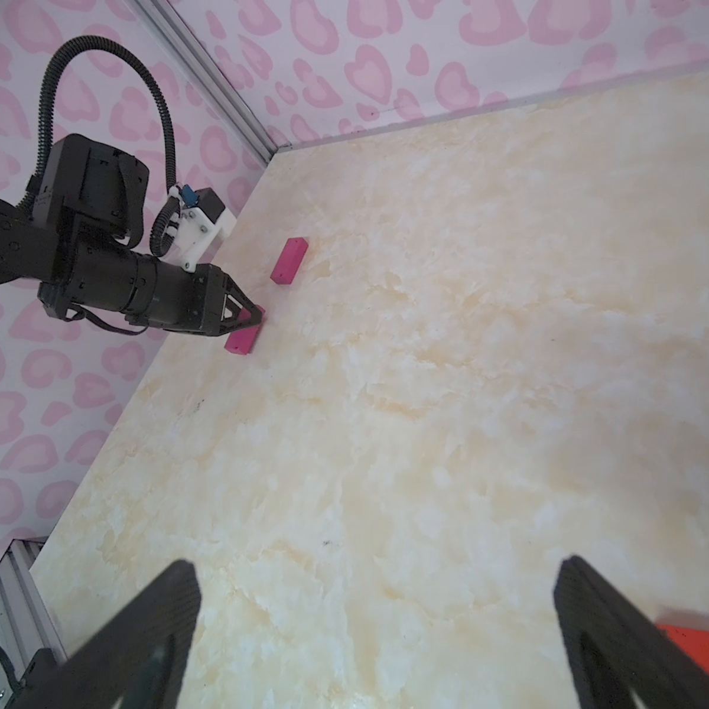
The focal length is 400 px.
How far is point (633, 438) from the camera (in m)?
0.26
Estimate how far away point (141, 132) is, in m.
0.62
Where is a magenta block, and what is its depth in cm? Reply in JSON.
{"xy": [293, 252], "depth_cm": 52.3}
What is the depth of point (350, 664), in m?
0.28
